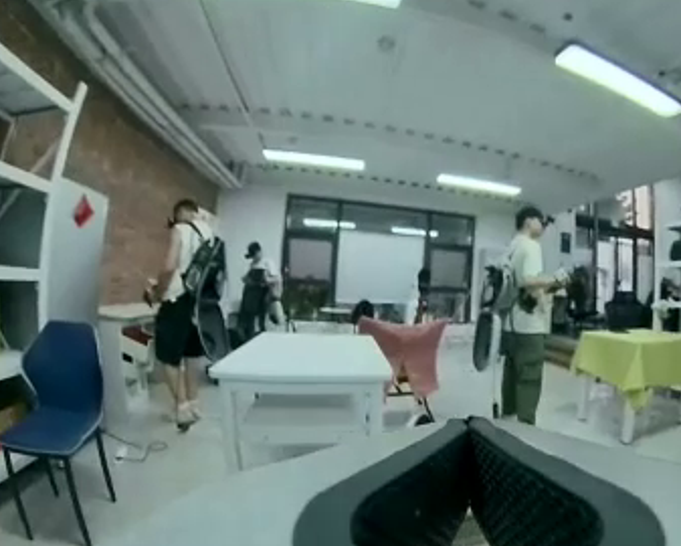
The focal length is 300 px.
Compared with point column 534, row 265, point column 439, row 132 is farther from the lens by 1.5 m.
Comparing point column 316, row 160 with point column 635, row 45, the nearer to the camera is point column 635, row 45.
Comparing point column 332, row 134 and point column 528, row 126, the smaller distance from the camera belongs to point column 528, row 126.
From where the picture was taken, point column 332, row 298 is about 5.2 m away.
